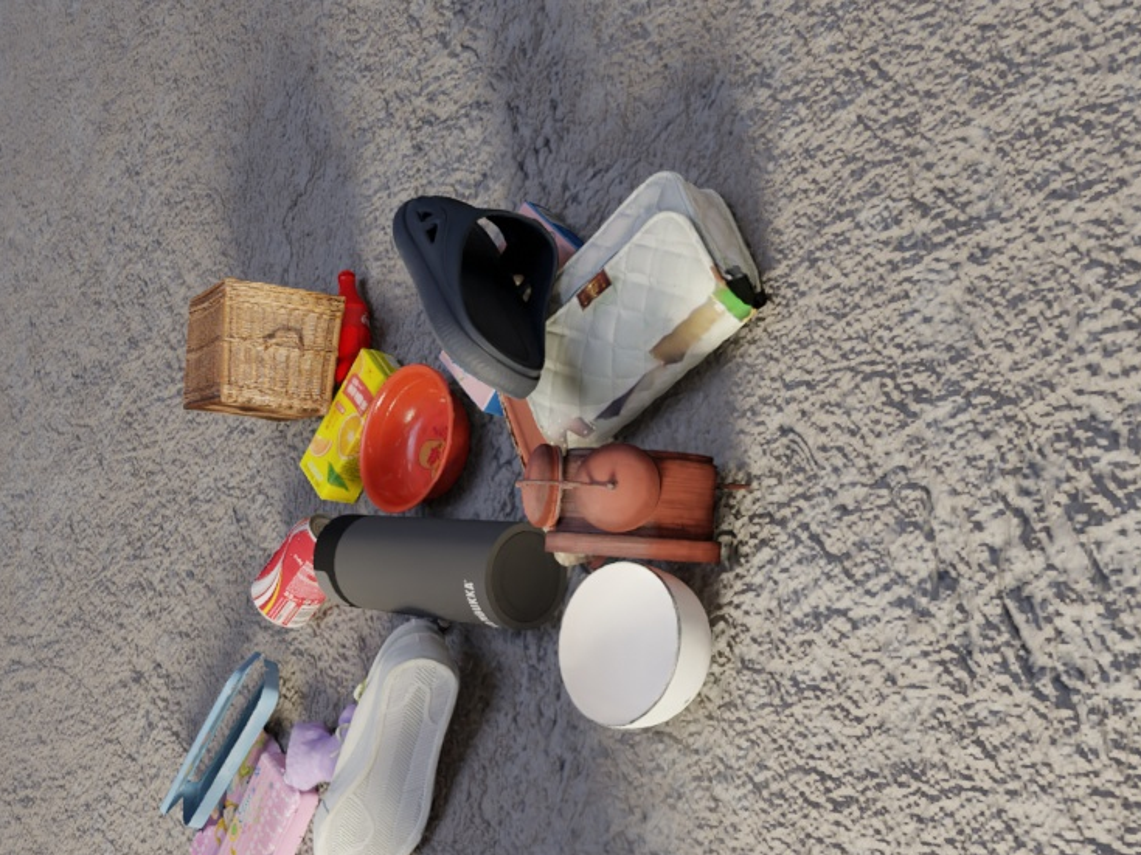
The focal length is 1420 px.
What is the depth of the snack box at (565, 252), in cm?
116.1
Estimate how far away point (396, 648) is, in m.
1.219
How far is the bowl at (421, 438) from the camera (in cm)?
122.6
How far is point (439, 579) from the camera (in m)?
1.121
